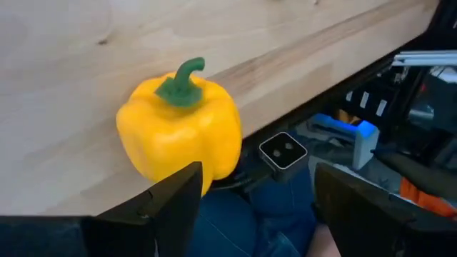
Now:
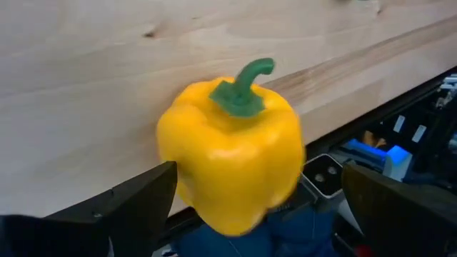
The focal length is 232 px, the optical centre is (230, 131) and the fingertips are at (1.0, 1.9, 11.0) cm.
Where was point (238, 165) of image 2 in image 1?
[180, 146]
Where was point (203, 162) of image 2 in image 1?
[152, 144]
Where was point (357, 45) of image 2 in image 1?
[301, 33]
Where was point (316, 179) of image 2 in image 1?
[274, 154]
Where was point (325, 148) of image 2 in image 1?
[285, 127]
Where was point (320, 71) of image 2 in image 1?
[267, 60]
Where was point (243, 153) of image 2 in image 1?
[184, 135]
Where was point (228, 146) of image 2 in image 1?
[170, 131]
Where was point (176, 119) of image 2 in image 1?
[129, 113]
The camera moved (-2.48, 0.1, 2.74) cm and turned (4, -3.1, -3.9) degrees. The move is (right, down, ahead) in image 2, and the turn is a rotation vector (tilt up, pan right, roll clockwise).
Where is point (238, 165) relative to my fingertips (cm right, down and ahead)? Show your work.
Same point in image 1: (180, 146)
Lens distortion: small
Without the rotation = (180, 146) rotated by (-4, 3.1, 3.9) degrees = (191, 159)
Disparity in x = 191 - 238 = -47 px
Pixels from centre = 191 - 230 = -39 px
Depth = (focal length · move right - pixels from centre · move ahead) / disparity = (232 · (-2.48) - (-39) · 2.74) / (-47) = (-575.36 - (-106.86)) / (-47) = -468.5 / (-47) = 10.0 cm
Right of the camera = (x - centre x) · depth / focal length = (238 - 230) · 10.0 / 232 = 0.3 cm
Down from the camera = (y - centre y) · depth / focal length = (165 - 131) · 10.0 / 232 = 1.5 cm
Offset = (right, down, depth) - fingertips = (0.3, 1.5, 10.0) - (1.0, 1.9, 11.0) = (-0.7, -0.4, -1.0) cm
Would closing now pinch that exact spot? yes
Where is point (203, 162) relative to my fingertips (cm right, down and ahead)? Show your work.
Same point in image 1: (152, 144)
Lens distortion: small
Without the rotation = (152, 144) rotated by (-4, 3.1, 3.9) degrees = (164, 155)
Disparity in x = 164 - 203 = -39 px
Pixels from centre = 164 - 230 = -66 px
Depth = (focal length · move right - pixels from centre · move ahead) / disparity = (232 · (-2.48) - (-66) · 2.74) / (-39) = (-575.36 - (-180.84)) / (-39) = -394.52 / (-39) = 10.1 cm
Right of the camera = (x - centre x) · depth / focal length = (203 - 230) · 10.1 / 232 = -1.2 cm
Down from the camera = (y - centre y) · depth / focal length = (162 - 131) · 10.1 / 232 = 1.3 cm
Offset = (right, down, depth) - fingertips = (-1.2, 1.3, 10.1) - (1.0, 1.9, 11.0) = (-2.2, -0.6, -0.9) cm
Would closing now pinch that exact spot? maybe
